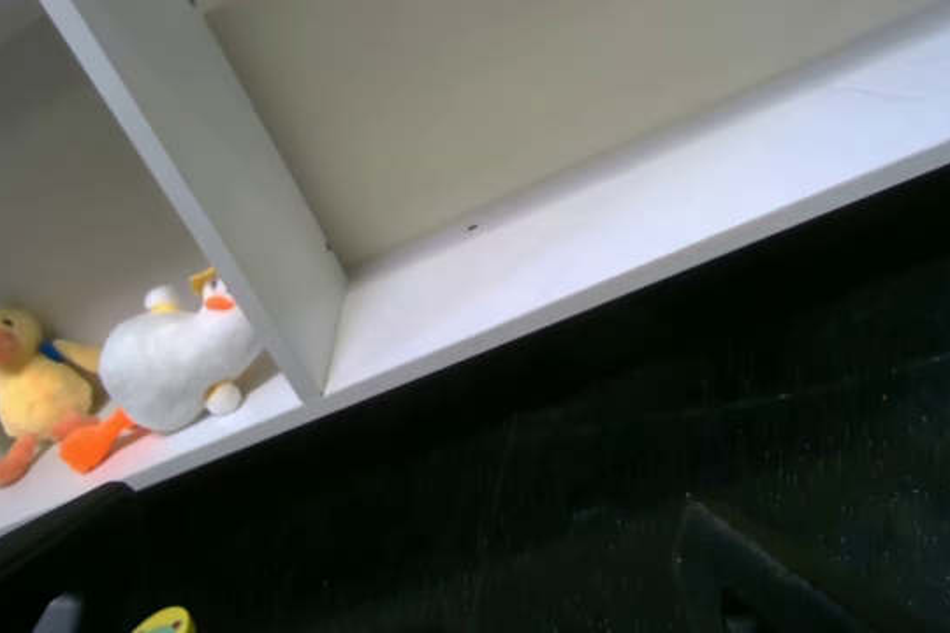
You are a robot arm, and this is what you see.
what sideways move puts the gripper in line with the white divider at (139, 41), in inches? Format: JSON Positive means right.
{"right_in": -5.9}
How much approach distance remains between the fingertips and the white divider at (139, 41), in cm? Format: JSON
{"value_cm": 25.9}
